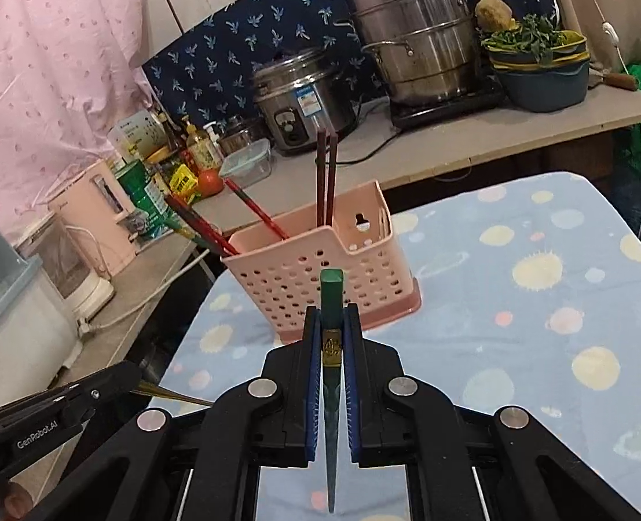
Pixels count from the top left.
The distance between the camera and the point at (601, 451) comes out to 181 millimeters.
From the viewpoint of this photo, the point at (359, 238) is 416 millimeters away.
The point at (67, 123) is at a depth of 814 millimeters.
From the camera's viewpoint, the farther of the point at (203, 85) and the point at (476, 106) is the point at (203, 85).
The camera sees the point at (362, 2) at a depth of 641 millimeters.
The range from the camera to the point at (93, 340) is 543 millimeters.
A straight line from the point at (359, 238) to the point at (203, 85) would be 1065 millimeters long.
